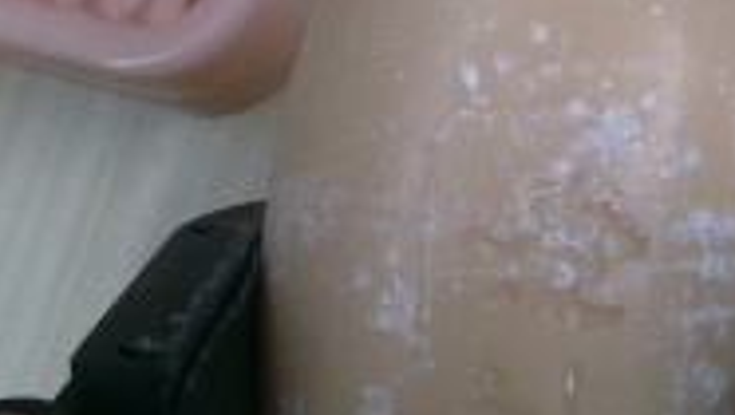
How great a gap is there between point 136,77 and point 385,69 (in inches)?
2.46

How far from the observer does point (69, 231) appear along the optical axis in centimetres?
16.2

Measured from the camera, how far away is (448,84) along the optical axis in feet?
0.25

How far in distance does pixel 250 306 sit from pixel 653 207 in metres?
0.04

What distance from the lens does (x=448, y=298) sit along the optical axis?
0.07m

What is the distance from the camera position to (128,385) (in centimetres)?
6.8

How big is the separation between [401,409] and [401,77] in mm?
29

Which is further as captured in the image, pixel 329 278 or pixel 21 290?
pixel 21 290

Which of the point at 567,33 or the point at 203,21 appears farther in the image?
the point at 203,21

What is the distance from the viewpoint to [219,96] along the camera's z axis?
5.70 inches

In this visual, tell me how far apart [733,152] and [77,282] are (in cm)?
12.4

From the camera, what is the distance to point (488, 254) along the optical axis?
0.241 feet

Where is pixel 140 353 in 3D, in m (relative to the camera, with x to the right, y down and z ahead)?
(-0.018, 0.012, 0.070)

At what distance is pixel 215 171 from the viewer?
15.9cm

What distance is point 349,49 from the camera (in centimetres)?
8.1

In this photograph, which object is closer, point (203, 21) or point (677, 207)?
point (677, 207)

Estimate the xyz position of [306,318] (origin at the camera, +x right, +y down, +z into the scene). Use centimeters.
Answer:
(-0.5, 1.0, 8.0)

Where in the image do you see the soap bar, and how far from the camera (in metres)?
[543, 270], 0.073 metres
